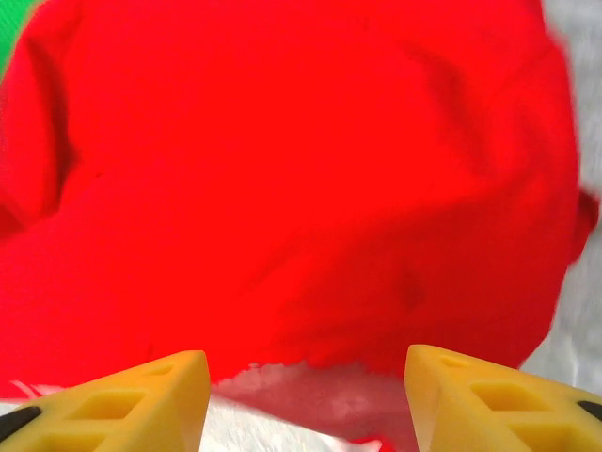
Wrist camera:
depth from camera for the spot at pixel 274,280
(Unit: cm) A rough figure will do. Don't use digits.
twenty centimetres
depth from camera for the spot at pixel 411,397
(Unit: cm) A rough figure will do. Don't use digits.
nine centimetres
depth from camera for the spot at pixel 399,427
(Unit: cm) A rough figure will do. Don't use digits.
eighteen centimetres
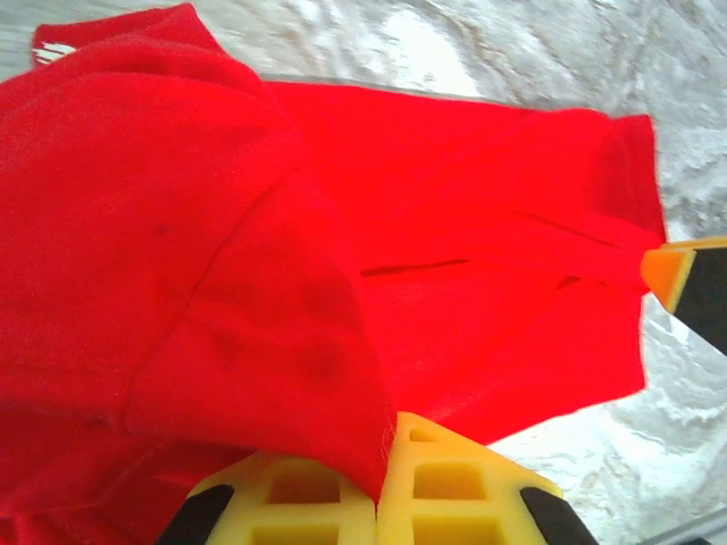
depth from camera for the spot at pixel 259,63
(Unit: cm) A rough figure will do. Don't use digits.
twenty-two centimetres
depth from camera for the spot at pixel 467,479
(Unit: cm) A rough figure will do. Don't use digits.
seven centimetres
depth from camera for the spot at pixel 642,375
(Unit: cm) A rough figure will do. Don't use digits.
thirty-seven centimetres
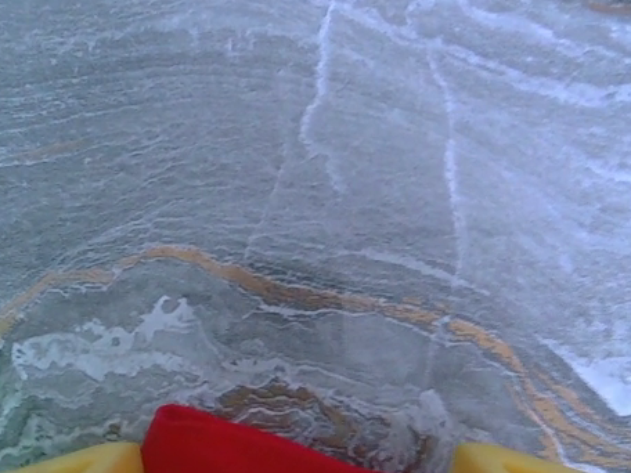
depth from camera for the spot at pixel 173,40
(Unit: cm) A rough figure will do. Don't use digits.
eleven centimetres
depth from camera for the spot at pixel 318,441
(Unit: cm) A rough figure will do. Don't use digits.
ten centimetres
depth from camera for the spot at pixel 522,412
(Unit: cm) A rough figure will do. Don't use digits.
ten centimetres
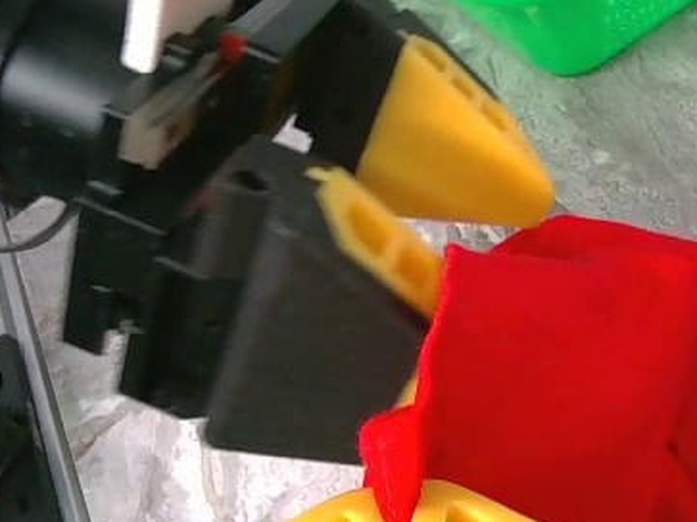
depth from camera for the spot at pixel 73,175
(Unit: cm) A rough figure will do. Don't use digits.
seventeen centimetres
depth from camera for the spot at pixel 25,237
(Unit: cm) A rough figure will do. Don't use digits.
sixty-five centimetres
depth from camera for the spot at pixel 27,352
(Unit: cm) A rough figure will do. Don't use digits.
fifty-five centimetres
